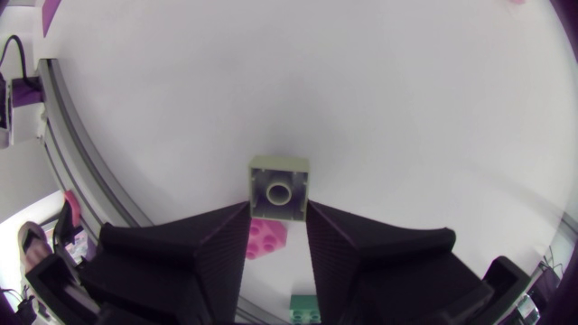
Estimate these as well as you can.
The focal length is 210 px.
Between the spot at (273, 296) and the pale brick at pixel (279, 184), which is further from where the shot was taken?
spot at (273, 296)
What's the distance from my viewpoint to the spot at (188, 139), in millimetres?
138
So which is further, the spot at (200, 162) or the spot at (254, 277)?
spot at (254, 277)
What's the depth of the spot at (418, 218) in this frame, in millimetres?
133
How much distance separates the camera from the spot at (163, 55), in millimetres?
126
How far does the camera sit from the spot at (198, 162), in millimetres?
141
how far is the spot at (188, 139) from the pale brick at pixel (279, 184) in real life
Give it in millimetres.
80
